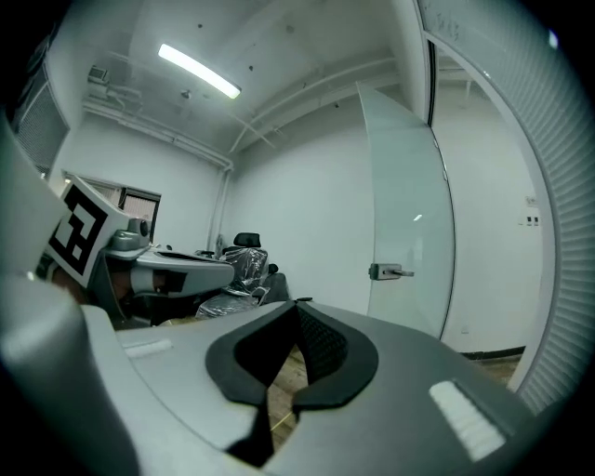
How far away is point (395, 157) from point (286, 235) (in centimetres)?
152.5

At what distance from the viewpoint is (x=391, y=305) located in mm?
533

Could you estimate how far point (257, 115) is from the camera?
75.69 inches

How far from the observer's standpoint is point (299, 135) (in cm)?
201.4

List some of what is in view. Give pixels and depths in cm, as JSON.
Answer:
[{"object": "door", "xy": [409, 215], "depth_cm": 59.4}]

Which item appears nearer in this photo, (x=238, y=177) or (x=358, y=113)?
(x=358, y=113)

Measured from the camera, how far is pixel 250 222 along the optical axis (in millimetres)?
2368

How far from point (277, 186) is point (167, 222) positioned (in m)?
2.046

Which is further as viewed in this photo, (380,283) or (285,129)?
(285,129)

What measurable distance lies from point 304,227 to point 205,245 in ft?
6.866

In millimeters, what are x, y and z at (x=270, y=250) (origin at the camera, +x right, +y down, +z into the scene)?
(-413, 225, 2048)

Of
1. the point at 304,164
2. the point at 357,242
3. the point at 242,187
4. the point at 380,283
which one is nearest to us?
the point at 380,283

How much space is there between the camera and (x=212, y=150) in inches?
89.14

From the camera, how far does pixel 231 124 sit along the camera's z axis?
2153mm

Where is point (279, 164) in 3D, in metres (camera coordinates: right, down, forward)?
(-0.307, -1.184, 2.170)

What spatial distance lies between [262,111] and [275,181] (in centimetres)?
128.7

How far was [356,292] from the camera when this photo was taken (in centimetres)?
134.6

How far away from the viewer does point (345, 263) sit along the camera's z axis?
1448 mm
